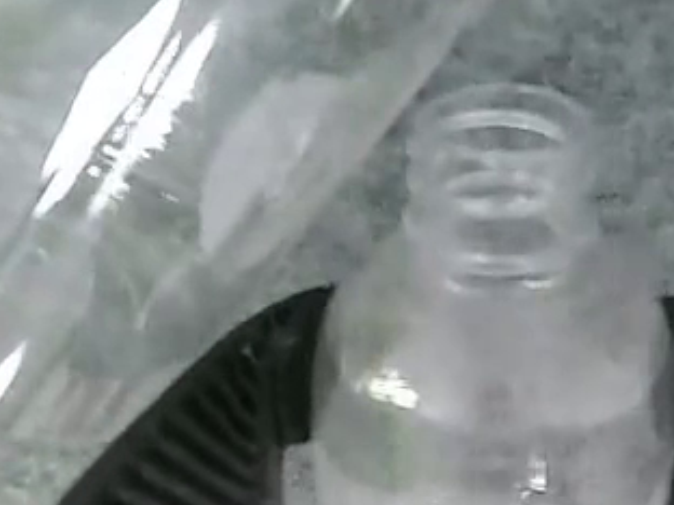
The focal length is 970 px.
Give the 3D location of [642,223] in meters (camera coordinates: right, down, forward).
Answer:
(0.039, -0.004, 0.122)

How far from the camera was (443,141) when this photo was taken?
0.111 metres

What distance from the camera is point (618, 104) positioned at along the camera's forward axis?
4.50 inches

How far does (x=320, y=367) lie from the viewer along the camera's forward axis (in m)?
0.120

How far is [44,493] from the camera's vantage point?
0.168 m

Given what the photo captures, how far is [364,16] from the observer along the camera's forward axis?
0.347 ft

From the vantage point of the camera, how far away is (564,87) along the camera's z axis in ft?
0.375

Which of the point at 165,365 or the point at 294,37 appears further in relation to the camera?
the point at 165,365

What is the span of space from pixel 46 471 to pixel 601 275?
97mm

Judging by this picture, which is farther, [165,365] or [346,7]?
[165,365]

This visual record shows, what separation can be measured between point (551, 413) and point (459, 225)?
2.4 cm

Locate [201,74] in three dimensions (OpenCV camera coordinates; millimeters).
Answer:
(-15, -20, 113)

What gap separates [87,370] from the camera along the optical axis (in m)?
0.148

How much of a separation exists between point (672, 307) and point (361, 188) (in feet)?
0.138

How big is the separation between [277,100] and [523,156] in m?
0.029

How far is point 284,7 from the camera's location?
0.351 ft
